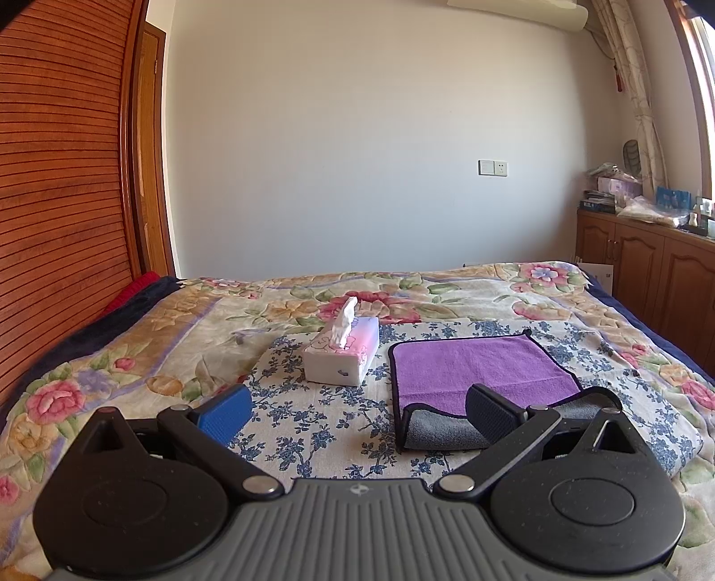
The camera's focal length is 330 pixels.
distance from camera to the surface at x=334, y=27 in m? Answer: 1.360 metres.
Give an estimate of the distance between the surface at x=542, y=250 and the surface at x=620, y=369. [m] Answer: 1.547 metres.
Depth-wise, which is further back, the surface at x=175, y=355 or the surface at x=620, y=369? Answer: The surface at x=175, y=355.
